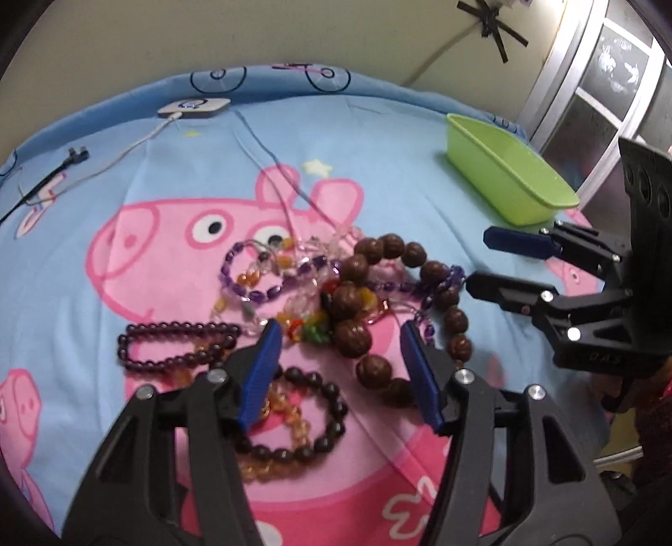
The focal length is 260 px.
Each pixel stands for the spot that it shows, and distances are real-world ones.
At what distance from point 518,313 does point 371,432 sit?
96mm

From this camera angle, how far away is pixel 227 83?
26.2 cm

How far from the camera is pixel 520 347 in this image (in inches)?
5.76

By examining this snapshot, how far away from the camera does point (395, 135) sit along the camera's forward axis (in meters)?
0.292

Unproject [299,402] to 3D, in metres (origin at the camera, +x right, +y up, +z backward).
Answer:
(-0.019, -0.064, -0.108)

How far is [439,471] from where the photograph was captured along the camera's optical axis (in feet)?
0.315

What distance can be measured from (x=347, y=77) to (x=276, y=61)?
10.8cm

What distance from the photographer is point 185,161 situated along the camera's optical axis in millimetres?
192

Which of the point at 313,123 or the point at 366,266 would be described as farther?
the point at 313,123

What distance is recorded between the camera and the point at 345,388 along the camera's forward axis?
0.117 m

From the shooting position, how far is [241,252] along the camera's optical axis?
0.150 m

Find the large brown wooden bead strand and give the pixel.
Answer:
(348, 300)

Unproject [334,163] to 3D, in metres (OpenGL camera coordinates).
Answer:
(-0.005, 0.094, -0.223)

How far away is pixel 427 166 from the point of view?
10.27 inches

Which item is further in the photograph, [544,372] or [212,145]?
[212,145]

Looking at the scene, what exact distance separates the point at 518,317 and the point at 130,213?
30.9 cm

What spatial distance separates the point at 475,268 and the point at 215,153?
0.804ft

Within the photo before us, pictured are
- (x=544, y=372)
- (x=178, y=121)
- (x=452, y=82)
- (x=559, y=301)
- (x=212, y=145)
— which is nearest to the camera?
(x=559, y=301)
